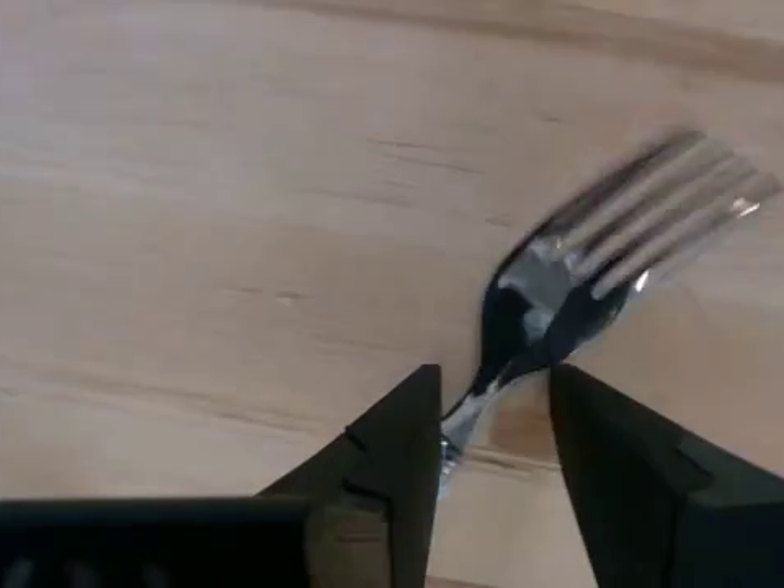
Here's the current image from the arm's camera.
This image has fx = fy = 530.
To center on the fork at (610, 245), the arm must translate right.
The image puts the fork at (610, 245) at a depth of 9.9 cm.
In the camera picture, the jaws need to travel toward the fork at (610, 245) by going up.
